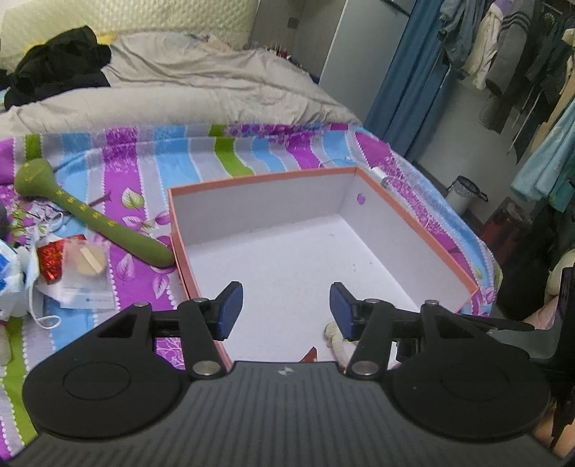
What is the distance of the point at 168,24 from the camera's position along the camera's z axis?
4.024 ft

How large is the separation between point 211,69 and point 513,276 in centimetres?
182.7

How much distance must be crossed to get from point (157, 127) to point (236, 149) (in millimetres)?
196

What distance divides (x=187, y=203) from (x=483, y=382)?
35.9cm

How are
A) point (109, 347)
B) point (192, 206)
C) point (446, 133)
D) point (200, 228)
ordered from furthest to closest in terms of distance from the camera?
1. point (446, 133)
2. point (200, 228)
3. point (192, 206)
4. point (109, 347)

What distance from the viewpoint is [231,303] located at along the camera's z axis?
4.55 inches

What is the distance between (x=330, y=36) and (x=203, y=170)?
64.06 inches

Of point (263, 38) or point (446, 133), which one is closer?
point (263, 38)

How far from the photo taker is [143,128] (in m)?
0.513

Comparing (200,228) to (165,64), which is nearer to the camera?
(200,228)

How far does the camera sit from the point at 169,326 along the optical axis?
89mm

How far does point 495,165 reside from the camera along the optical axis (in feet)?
5.161

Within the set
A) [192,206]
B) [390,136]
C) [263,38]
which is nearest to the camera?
[192,206]

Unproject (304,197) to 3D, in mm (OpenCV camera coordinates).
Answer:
(30, -47, 460)

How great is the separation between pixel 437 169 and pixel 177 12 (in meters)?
2.350

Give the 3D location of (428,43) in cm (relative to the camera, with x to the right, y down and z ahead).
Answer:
(116.6, -150.0, 160.7)

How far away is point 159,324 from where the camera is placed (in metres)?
0.088

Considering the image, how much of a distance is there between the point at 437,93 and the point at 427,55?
0.345 metres

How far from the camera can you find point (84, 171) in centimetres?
43.2

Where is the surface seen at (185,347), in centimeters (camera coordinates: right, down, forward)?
(-2.9, 3.5, 6.8)

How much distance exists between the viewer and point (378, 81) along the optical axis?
6.630 ft

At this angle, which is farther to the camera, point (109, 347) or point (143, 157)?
point (143, 157)

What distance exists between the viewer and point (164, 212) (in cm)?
42.9
